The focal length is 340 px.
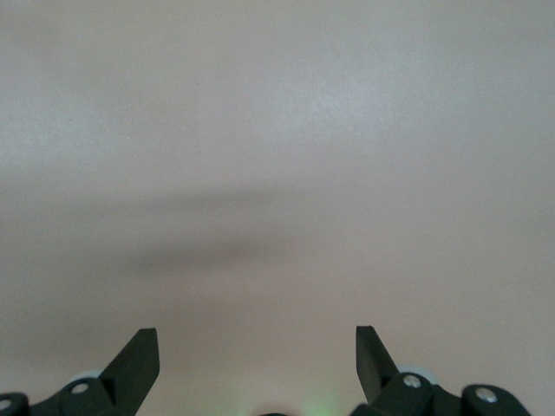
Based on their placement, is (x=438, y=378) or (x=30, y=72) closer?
(x=30, y=72)

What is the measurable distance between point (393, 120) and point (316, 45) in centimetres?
17.9

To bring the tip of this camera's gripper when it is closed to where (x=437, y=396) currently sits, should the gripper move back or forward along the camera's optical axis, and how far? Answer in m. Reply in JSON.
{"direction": "back", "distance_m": 0.063}

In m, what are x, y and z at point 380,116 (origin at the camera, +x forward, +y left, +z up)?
(0.572, -0.172, 0.159)

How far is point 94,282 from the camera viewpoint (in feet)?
2.124

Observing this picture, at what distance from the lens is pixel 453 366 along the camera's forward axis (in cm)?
66.9

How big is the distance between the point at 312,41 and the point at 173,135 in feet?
0.937

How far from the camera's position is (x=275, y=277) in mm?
640

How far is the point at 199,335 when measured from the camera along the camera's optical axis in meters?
0.669

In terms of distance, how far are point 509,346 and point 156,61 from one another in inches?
33.39

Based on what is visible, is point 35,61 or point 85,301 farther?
point 85,301

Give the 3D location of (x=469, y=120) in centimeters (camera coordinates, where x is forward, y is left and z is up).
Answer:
(57.0, -32.5, 15.2)

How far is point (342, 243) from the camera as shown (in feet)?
2.040

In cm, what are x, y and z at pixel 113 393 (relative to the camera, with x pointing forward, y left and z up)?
(11.4, 5.7, -6.3)

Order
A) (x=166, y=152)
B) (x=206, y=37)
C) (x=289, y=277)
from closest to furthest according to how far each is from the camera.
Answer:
(x=206, y=37) < (x=166, y=152) < (x=289, y=277)

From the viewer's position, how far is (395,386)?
0.336 ft

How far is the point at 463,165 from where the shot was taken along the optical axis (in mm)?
585

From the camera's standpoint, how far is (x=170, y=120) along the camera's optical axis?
582 millimetres

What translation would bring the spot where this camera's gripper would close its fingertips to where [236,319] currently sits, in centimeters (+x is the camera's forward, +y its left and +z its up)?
(49.7, 7.5, -15.7)

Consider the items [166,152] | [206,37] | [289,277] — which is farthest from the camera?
[289,277]

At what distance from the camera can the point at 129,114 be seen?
0.582m

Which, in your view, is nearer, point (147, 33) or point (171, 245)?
point (147, 33)

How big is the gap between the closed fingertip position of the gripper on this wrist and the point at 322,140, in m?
0.464

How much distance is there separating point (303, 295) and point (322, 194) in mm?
201

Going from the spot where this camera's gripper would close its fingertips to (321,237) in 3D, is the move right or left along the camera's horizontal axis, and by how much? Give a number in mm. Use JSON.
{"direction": "right", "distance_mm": 88}

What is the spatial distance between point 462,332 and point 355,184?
369 mm

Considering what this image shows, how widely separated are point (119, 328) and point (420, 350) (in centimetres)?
60.2
